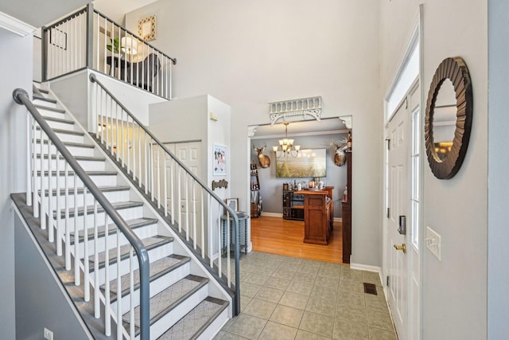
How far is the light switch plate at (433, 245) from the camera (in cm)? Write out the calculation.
Edge pixels: (427, 226), (440, 261)
Real size ≈ 18.4 cm
Apparent size = √((440 − 427)² + (261 − 226)²) = 37 px
Focal length ≈ 220 px
Depth = focal length × real size / apparent size = 220 × 18.4 / 37 = 109.4 cm
